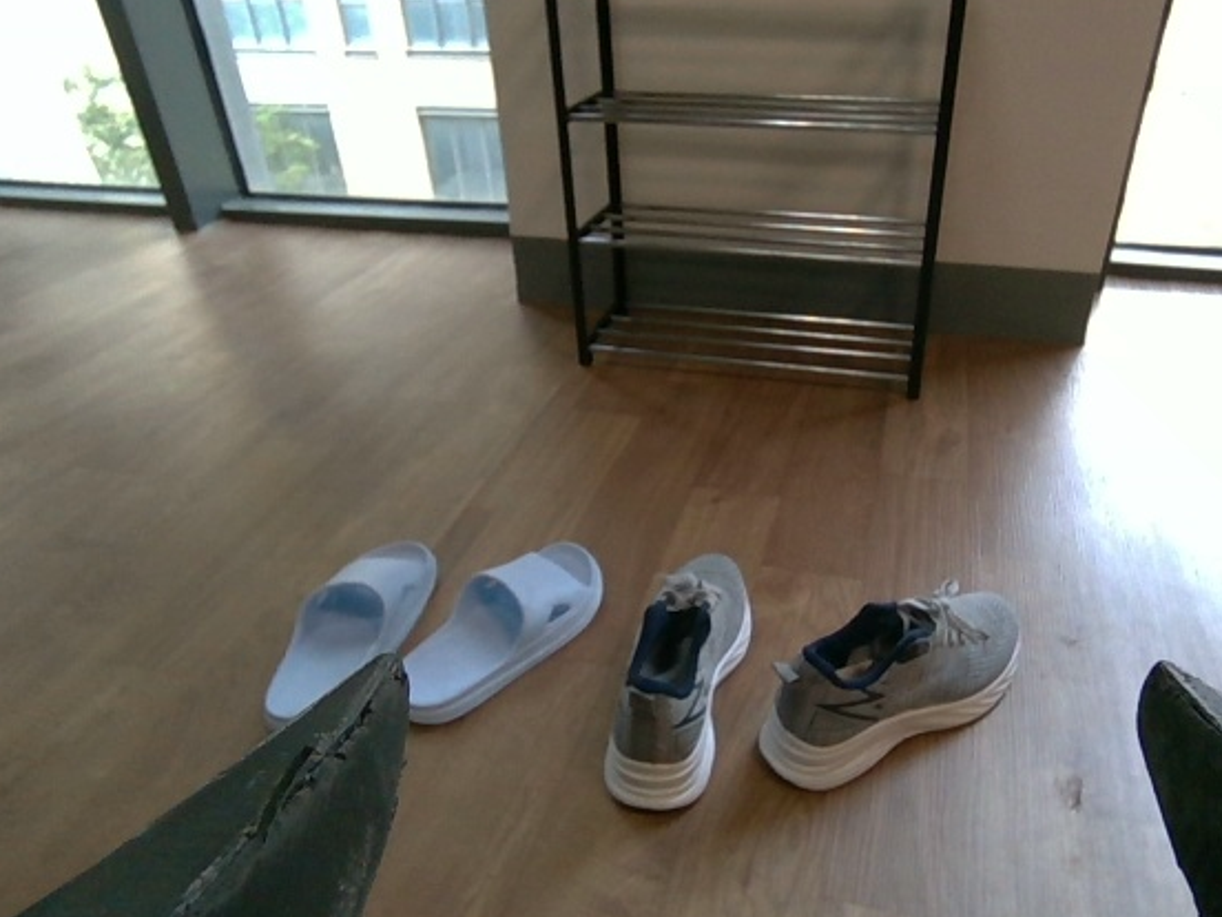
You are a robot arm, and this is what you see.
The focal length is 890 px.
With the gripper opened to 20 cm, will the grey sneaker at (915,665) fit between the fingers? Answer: yep
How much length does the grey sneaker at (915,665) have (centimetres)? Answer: Probably 25 cm.
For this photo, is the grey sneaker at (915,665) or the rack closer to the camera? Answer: I'd say the grey sneaker.
